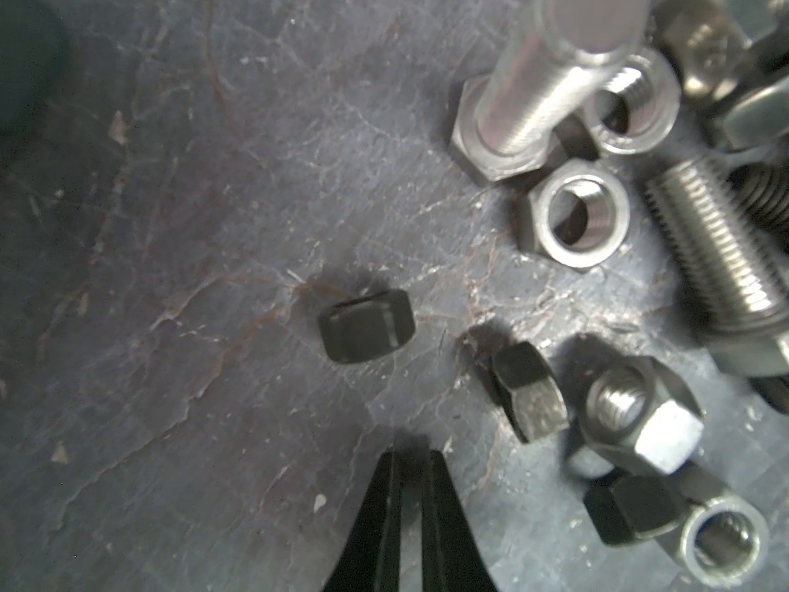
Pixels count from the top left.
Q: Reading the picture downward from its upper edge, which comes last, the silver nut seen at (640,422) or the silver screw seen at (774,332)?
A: the silver nut
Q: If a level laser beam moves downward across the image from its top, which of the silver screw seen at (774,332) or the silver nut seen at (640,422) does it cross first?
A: the silver screw
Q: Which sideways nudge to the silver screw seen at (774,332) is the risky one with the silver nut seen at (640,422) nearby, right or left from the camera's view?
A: left
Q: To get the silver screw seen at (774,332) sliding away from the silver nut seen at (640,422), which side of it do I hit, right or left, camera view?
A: left
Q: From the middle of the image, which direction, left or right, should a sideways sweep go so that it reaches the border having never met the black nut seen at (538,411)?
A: left
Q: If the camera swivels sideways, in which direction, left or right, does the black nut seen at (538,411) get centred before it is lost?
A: right
